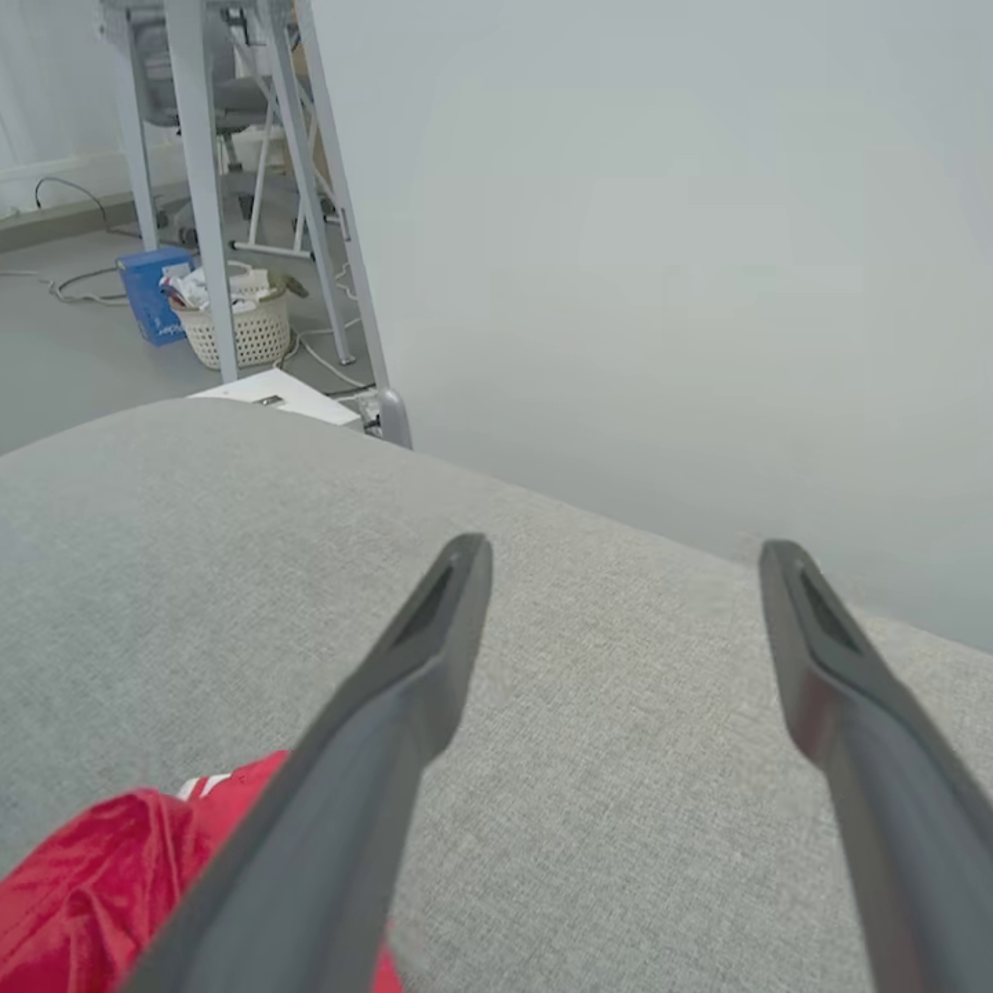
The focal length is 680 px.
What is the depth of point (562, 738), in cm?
28.5
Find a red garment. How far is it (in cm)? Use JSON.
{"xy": [57, 928], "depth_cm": 17.8}
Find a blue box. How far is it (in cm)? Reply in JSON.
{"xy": [142, 266], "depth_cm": 164.3}
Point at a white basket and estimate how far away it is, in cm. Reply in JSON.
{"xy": [259, 326], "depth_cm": 150.4}
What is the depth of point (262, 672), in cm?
31.7
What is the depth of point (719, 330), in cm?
53.5
